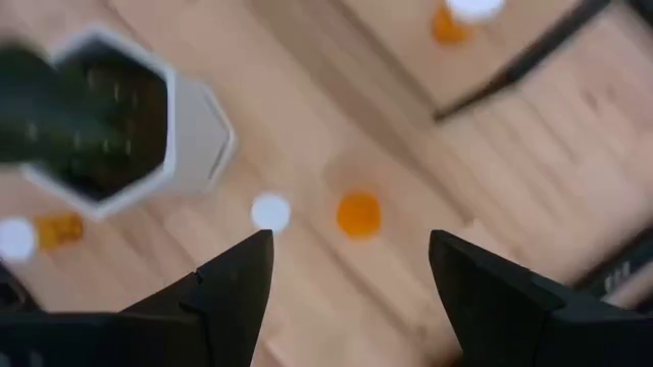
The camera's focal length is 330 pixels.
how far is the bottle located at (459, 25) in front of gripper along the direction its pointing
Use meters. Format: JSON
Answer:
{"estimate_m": 0.205}
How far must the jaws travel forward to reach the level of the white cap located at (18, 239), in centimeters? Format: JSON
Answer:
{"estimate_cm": 20.3}
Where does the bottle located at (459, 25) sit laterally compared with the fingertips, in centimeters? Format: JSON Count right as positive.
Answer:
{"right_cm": 10.2}
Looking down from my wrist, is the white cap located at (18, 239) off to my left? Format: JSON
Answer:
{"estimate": true}
